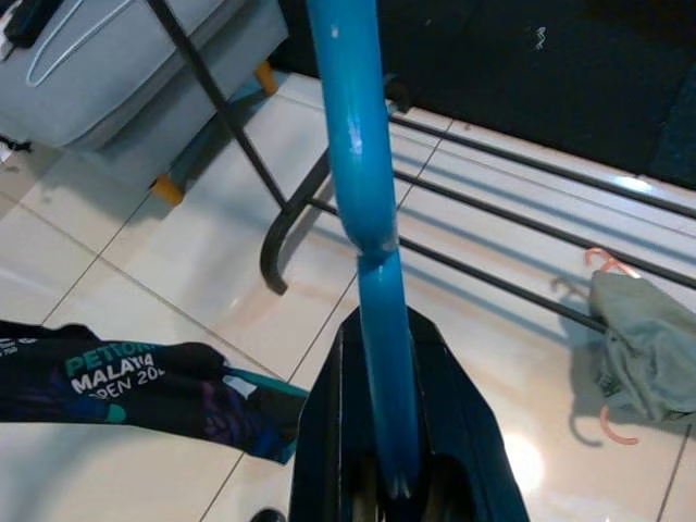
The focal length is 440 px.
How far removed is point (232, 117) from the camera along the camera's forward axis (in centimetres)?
58.0

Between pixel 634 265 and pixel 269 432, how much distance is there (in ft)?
1.955

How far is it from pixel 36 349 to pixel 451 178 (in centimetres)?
72.1

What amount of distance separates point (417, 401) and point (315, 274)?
31.91 inches

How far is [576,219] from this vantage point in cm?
78.1

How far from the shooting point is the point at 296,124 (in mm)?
1062

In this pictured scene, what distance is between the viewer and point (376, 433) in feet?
0.223

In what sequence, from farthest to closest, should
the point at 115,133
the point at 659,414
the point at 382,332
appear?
the point at 115,133
the point at 659,414
the point at 382,332

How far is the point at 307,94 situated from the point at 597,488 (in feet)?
3.239

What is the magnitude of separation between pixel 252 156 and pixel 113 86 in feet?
0.904

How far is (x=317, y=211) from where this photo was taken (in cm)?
94.0

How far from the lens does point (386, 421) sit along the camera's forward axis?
0.066 m

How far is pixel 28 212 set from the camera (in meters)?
1.126

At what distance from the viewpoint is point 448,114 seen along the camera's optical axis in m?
0.929

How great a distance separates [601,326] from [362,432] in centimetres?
62.4

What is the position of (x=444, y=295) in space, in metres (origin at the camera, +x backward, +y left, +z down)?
(-0.796, -0.171, 0.070)

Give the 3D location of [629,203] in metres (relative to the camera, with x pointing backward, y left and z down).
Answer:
(-0.768, -0.489, -0.092)

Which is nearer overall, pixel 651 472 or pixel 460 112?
pixel 651 472

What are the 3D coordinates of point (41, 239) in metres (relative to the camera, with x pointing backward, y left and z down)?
(-1.080, 0.758, -0.042)

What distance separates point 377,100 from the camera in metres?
0.063

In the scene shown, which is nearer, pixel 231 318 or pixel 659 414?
pixel 659 414

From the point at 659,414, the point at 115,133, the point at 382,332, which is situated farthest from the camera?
the point at 115,133
